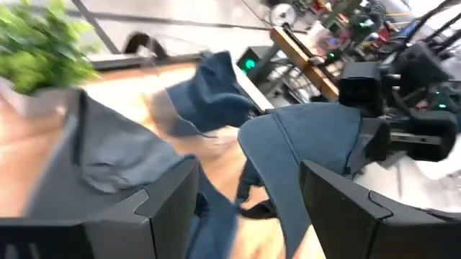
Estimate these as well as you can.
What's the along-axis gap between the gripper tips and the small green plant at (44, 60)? 18.3 centimeters.
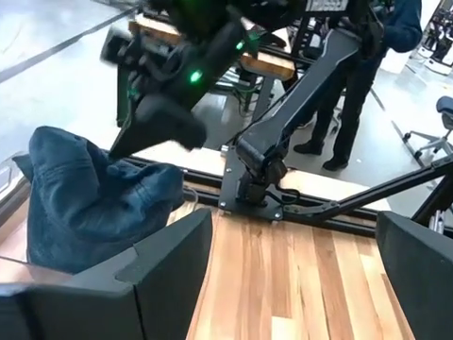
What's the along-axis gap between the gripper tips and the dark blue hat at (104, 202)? 24.5 centimeters.
